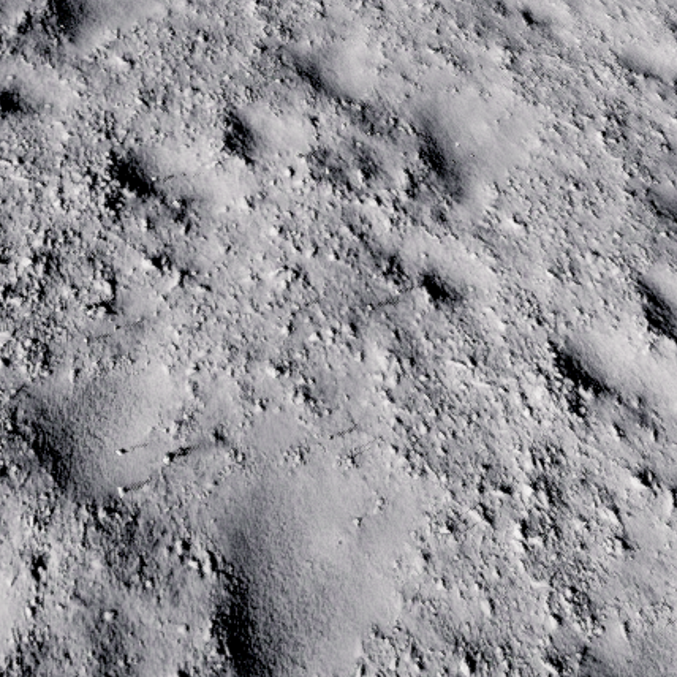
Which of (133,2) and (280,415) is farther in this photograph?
(133,2)

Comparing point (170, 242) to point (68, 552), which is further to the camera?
point (170, 242)

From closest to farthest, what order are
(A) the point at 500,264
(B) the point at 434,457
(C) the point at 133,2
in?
(B) the point at 434,457 < (A) the point at 500,264 < (C) the point at 133,2

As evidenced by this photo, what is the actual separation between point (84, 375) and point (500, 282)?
3.39 m

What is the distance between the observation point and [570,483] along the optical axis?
391cm

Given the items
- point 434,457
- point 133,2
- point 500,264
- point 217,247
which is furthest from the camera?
point 133,2

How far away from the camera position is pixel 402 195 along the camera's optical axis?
4.60m

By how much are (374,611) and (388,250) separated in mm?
2680

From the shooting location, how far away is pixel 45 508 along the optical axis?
3.27 metres

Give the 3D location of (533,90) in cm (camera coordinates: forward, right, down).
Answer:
(538, 219, -278)

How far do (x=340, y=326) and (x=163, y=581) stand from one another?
2.06 meters

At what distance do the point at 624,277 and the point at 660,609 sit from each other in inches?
102

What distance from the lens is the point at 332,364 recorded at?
3.94 metres

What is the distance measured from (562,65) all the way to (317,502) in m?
5.51

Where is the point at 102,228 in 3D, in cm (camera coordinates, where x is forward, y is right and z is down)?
(401, -191, -90)

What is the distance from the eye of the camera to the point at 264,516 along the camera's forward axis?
348 centimetres

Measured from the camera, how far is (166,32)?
4.95 m

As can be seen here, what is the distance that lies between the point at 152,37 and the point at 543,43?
14.7 feet

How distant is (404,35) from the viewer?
5.45m

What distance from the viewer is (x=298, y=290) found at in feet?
13.5

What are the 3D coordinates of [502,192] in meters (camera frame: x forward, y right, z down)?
(4.76, 1.58, -1.43)

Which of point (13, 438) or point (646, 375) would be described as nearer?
point (13, 438)

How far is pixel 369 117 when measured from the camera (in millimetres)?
4896
